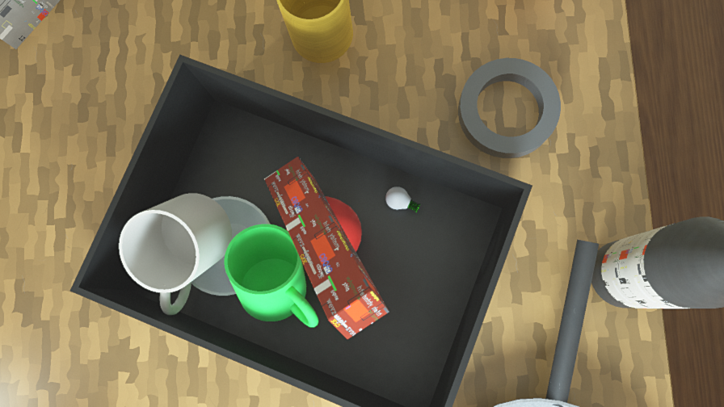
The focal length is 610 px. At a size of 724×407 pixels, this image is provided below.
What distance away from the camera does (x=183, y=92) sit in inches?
25.92

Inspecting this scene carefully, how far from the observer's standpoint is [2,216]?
0.737 metres

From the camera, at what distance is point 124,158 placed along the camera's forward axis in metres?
0.742

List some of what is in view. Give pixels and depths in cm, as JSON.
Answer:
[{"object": "mug", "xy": [172, 247], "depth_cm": 67.0}, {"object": "bulb", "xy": [400, 199], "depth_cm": 69.0}, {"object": "box", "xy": [325, 250], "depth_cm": 54.4}]

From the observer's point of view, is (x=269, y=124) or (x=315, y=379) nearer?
(x=315, y=379)

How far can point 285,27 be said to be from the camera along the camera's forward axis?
760 mm

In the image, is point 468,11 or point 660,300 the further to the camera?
point 468,11

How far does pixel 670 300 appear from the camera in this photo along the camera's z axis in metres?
0.531

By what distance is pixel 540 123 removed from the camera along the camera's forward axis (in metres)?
0.701

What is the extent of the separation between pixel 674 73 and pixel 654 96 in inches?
3.01

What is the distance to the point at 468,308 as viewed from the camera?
26.28 inches

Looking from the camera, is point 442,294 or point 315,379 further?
point 442,294

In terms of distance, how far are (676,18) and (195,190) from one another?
1.281 metres

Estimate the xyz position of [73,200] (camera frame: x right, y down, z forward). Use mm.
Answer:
(-346, -3, 736)

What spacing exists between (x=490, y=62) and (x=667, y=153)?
89.7 centimetres

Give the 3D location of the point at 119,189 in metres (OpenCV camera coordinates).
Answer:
(-0.242, -0.014, 0.611)

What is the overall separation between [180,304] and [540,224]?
0.408m

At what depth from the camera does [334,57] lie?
74.3 centimetres
